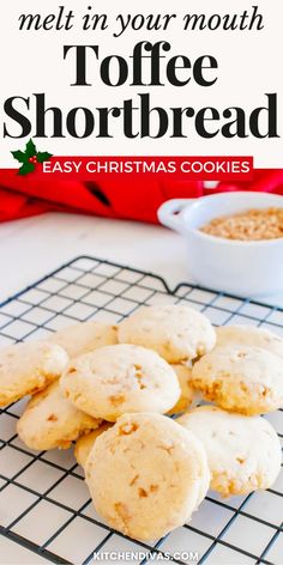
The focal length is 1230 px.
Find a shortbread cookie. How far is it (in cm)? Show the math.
Position in the image: (146, 475)
Edges: (137, 539), (156, 414)
Size in pixels = sqrt((156 - 137)^2 + (539 - 414)^2) = 126 px
Real size ≈ 5.8 cm
Distance from the camera = focal length * real size / size in pixels = 1230 * 5.8 / 126 = 56.6 cm
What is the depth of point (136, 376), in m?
0.620
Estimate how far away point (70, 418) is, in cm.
61.4
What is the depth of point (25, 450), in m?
0.636
